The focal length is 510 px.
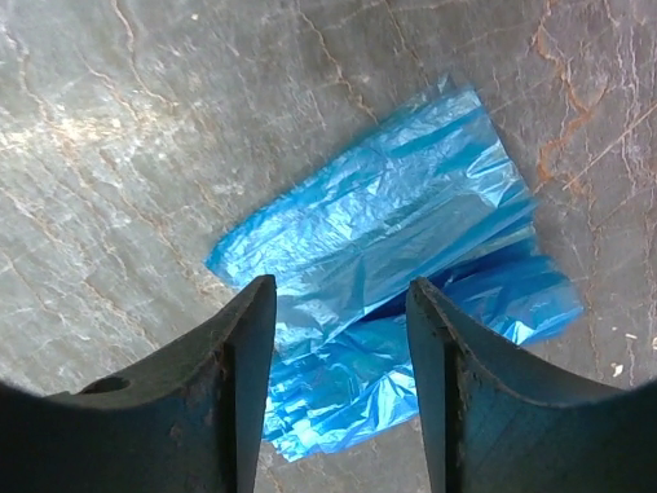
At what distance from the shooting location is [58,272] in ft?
0.609

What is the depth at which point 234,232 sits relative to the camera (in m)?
0.185

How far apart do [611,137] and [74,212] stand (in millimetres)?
198

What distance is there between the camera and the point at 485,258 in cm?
20.2

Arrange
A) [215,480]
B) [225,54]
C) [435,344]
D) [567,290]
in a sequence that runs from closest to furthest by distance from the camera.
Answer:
[215,480] → [435,344] → [225,54] → [567,290]

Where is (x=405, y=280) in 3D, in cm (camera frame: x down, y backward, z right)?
(1.3, -19.4, 3.0)

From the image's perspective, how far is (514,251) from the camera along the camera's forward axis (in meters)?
0.205

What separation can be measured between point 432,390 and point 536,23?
0.412ft

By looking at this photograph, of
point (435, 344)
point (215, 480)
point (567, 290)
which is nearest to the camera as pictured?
point (215, 480)

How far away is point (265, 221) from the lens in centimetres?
18.4

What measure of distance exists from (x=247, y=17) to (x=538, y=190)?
0.413ft

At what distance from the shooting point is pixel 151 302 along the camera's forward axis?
198mm

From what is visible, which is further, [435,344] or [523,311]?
[523,311]

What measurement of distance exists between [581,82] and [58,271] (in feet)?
0.654

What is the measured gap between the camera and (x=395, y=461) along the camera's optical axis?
27.2 cm

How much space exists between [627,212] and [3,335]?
0.255 meters

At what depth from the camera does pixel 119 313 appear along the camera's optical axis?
0.652 ft

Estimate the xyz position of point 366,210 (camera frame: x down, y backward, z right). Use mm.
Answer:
(-13, -187, 14)

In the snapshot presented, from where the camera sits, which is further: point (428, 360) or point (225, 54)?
point (225, 54)

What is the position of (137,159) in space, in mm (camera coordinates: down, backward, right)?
(-29, -168, -63)

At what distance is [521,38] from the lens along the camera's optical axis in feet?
0.537

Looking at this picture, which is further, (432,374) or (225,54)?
(225,54)

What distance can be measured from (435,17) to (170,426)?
14.3cm
